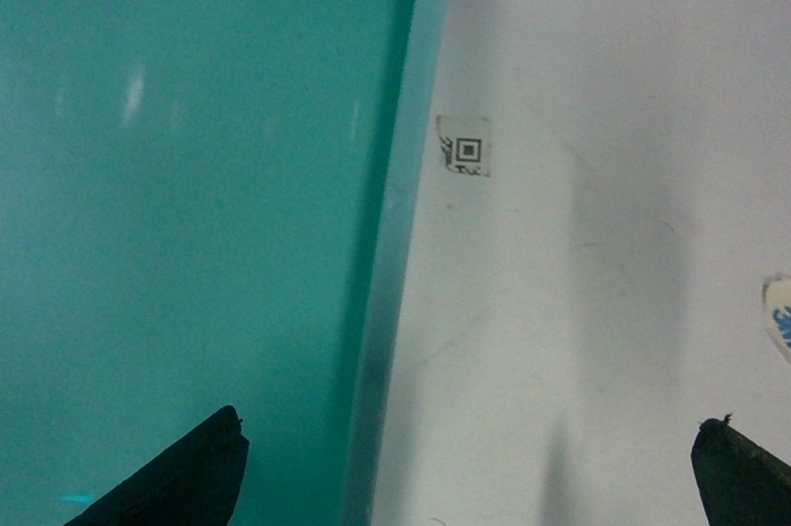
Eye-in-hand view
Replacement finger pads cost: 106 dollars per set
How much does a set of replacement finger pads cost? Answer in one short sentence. A set of replacement finger pads costs 106 dollars.
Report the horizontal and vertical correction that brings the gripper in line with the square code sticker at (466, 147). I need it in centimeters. I'd say 0.6 cm to the right and 2.4 cm up.
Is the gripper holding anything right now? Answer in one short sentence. No, the gripper's dark fingers are open with nothing between them.
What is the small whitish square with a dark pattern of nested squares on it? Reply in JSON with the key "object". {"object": "sticker"}
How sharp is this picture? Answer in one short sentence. The picture is rather soft and grainy.
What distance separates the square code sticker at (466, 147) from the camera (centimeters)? Depth: 18.2 cm.
